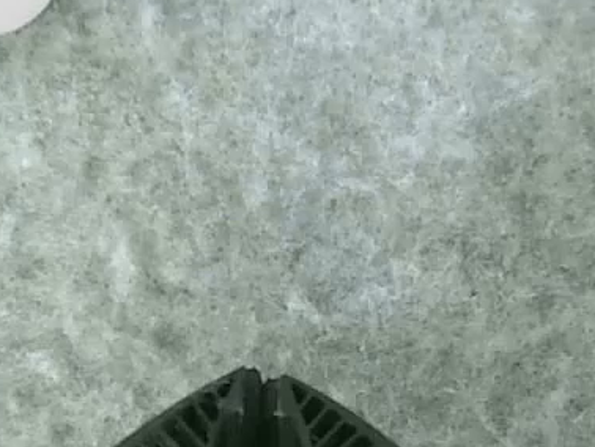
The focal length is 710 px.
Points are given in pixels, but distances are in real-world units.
distance from the spot at (410,167) to the spot at (82,295)? -> roughly 2.8in
Can you tell how far the spot at (410,167) is from the camera? -> 5.7in from the camera.
What is the distance between the camera and the spot at (70,255)? -> It's about 5.5in away.
Determine whether the spot at (147,312) is positioned at a distance of less than 13in from the camera. -> Yes
I'd like to know the distance between the spot at (230,54) and the spot at (147,312). -> approx 2.2in
